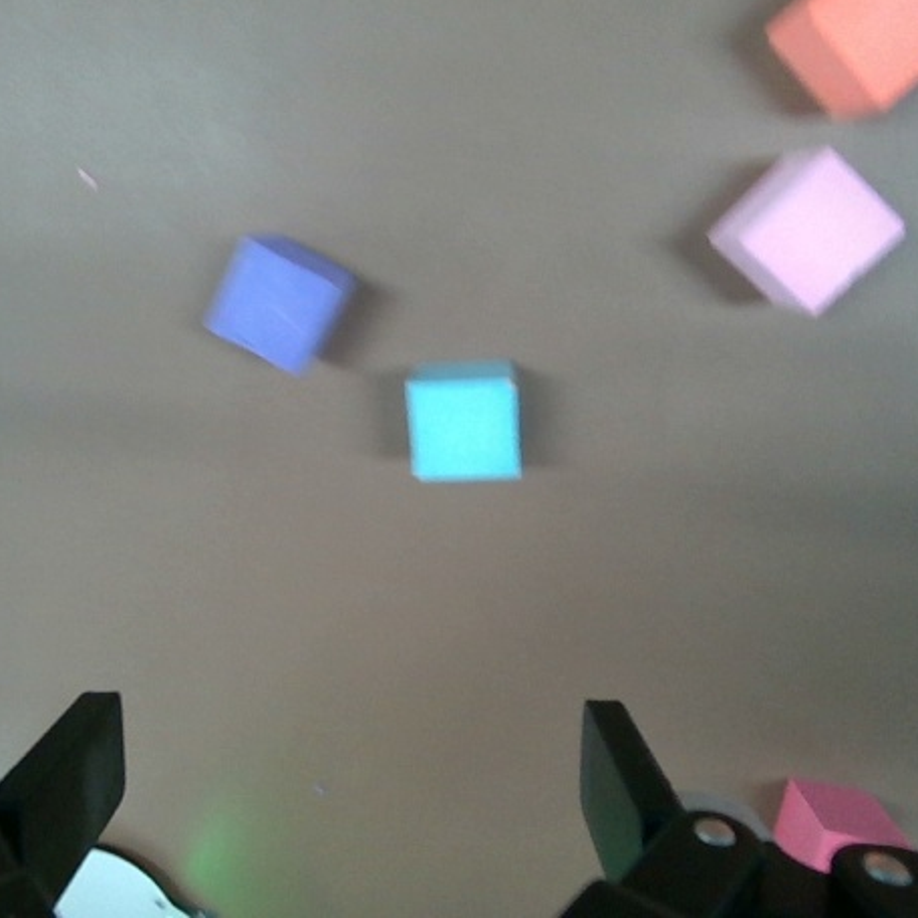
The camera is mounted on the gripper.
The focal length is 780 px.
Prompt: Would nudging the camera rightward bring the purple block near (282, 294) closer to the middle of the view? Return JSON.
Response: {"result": "no"}

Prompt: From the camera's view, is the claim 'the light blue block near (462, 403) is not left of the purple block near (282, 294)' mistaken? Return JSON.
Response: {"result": "no"}

